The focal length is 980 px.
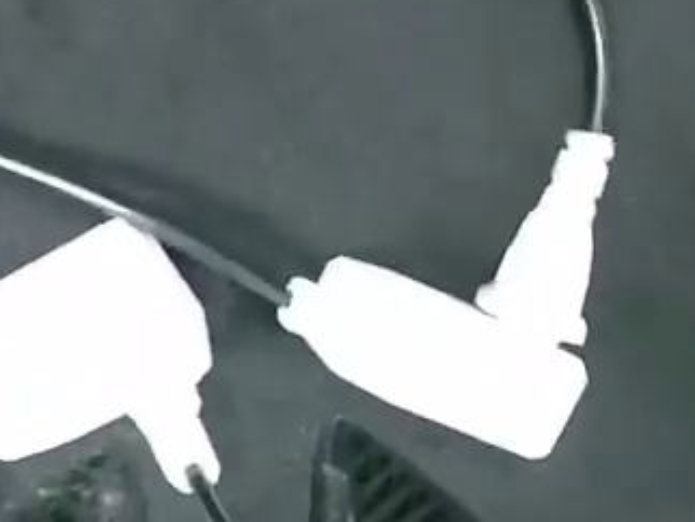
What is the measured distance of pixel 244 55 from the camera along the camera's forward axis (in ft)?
0.612

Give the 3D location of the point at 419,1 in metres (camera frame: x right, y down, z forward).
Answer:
(0.013, -0.048, 0.189)

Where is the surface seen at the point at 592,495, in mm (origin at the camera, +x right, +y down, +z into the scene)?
(55, 54, 229)

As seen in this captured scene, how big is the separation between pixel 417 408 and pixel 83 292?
2.72 inches

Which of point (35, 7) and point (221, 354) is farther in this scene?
point (221, 354)

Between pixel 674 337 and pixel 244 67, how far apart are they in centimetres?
10.8

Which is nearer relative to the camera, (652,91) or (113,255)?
(113,255)

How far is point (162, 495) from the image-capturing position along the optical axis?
0.693 ft

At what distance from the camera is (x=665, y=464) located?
229mm

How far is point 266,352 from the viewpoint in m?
0.205

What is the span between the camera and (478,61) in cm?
19.5

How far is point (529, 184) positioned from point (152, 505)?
0.106m

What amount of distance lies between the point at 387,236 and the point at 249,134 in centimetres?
3.5

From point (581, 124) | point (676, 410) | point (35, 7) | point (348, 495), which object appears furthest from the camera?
point (676, 410)

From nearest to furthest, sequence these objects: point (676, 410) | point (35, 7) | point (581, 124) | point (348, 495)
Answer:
point (348, 495), point (35, 7), point (581, 124), point (676, 410)

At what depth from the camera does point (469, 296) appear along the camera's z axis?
20.8 centimetres

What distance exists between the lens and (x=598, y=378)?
0.721 feet

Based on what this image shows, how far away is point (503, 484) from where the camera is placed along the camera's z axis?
224 mm

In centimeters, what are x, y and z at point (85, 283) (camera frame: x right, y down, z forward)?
(-4.9, 0.4, 17.8)

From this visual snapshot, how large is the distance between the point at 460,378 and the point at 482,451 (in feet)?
0.126

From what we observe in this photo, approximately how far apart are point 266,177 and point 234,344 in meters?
0.036

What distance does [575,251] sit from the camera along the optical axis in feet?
0.643

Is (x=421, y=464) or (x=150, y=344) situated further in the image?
(x=421, y=464)
